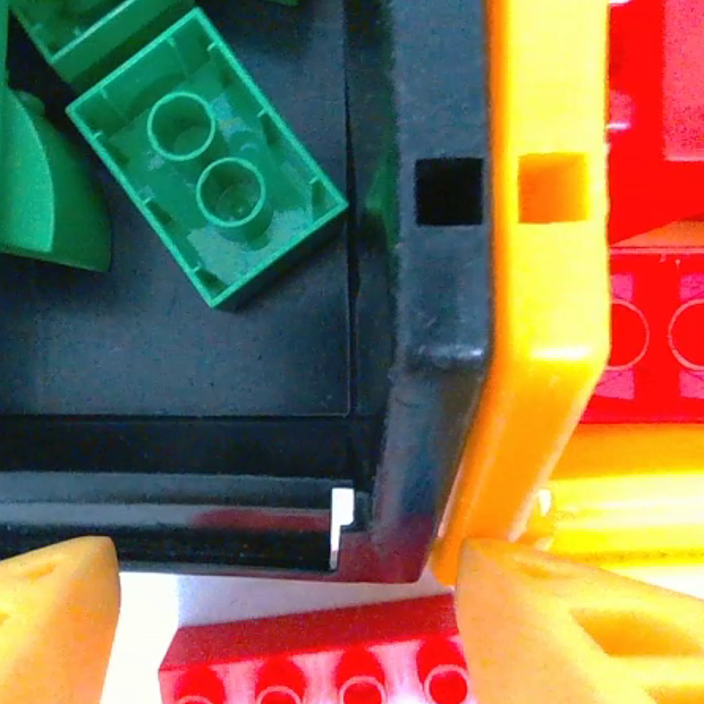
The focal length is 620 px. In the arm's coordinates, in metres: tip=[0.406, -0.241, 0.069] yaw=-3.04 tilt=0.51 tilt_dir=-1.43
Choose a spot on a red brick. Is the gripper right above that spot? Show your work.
Red brick: pixel (317, 669)
Going straight down, the gripper lands at: (289, 559)
Offset right in the picture ≈ 0.005 m
Offset up in the picture ≈ -0.030 m
Picture right, in the arm's axes = (cos(yaw), sin(yaw)) = (cos(-3.04), sin(-3.04)) = (-0.995, -0.101)
Picture up, in the arm's axes = (-sin(yaw), cos(yaw)) = (0.101, -0.995)
Move = offset right × picture right + offset up × picture up = 0.005 × (-0.995, -0.101) + (-0.030) × (0.101, -0.995) = (-0.008, 0.029) m
New position = tip + move = (0.406, -0.241) + (-0.008, 0.029) = (0.398, -0.212) m
Distance to move = √((-0.008)² + 0.029²) = 0.030 m
Lined up (within 0.02 m)? 0.030 ≥ 0.02, so no
